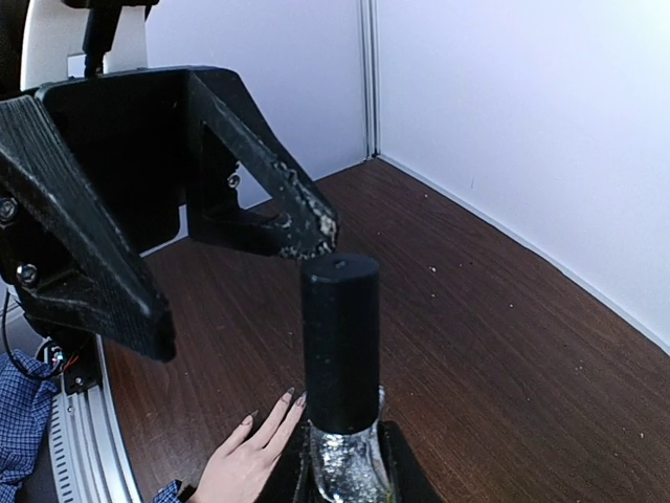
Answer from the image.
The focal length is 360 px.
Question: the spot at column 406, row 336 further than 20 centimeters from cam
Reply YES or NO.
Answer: YES

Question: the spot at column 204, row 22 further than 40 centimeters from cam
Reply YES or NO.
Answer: YES

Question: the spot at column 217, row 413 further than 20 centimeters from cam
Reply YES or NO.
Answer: YES

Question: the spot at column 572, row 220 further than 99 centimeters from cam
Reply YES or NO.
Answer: NO

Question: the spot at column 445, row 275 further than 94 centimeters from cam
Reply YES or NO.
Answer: NO

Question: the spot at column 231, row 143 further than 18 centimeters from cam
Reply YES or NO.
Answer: NO

